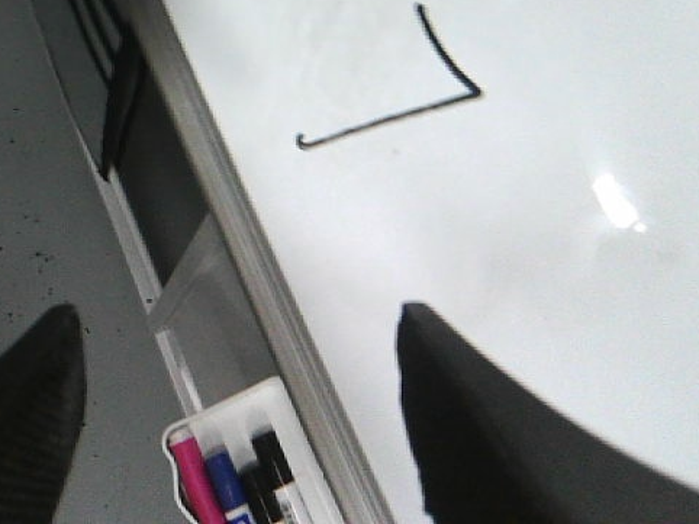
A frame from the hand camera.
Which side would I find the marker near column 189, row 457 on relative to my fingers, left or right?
left

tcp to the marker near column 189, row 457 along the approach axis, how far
22.2 centimeters

